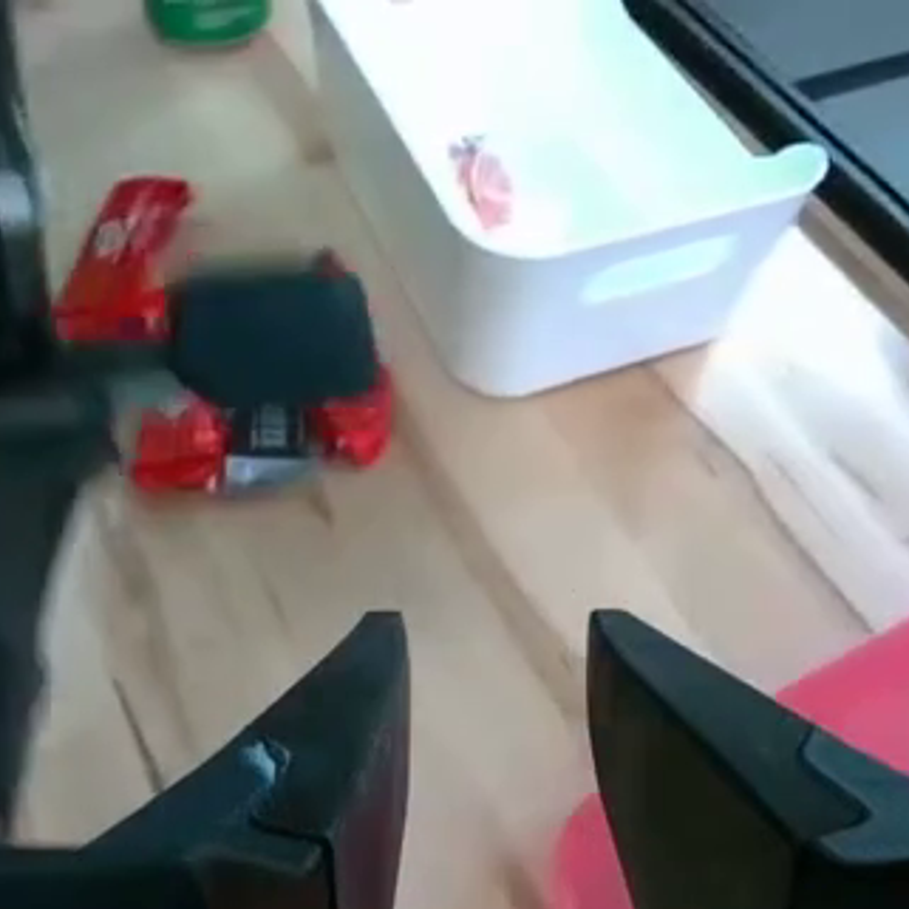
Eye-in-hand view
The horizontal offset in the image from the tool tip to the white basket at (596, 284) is 44 mm to the right.
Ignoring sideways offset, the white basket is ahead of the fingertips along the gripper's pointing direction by 212 mm.
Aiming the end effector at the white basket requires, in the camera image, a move up.
